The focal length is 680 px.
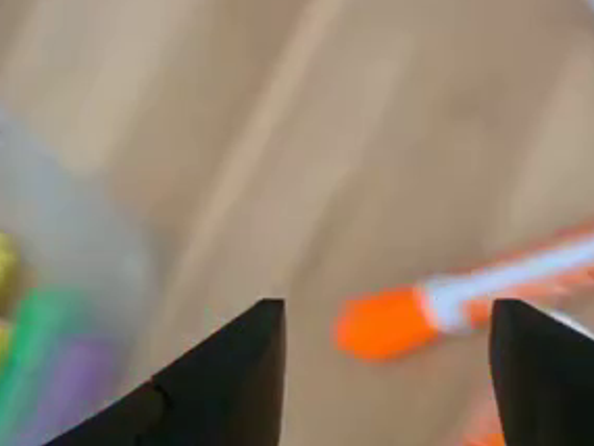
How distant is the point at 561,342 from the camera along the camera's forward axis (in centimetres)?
8.5

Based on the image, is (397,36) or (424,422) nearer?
(424,422)

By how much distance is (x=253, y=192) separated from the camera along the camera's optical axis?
0.237 m

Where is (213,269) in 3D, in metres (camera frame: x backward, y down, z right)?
(-0.234, 0.016, -0.029)

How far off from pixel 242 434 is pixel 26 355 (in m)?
0.179

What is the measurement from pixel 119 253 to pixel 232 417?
184 millimetres

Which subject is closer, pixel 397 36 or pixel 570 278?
pixel 570 278

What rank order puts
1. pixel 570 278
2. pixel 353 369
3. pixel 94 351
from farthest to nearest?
pixel 94 351
pixel 353 369
pixel 570 278

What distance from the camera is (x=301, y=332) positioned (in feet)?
0.719

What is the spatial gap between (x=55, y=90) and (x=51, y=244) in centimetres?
6.5

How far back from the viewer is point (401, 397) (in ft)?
0.673

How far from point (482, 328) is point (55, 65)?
7.71 inches

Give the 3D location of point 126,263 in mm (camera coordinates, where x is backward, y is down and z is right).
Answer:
(-243, 15, -61)

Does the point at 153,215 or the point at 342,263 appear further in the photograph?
the point at 153,215

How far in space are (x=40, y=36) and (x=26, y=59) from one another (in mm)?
11

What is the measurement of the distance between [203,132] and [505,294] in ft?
0.401

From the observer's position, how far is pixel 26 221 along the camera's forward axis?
0.259 meters

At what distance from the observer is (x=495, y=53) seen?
0.743 ft

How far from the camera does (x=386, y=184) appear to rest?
0.737ft

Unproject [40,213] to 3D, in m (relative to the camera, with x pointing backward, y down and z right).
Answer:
(-0.258, -0.004, -0.097)

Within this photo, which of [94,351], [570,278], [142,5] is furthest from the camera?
[142,5]

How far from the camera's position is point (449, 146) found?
22.2cm

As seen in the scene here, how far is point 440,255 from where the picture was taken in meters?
0.214
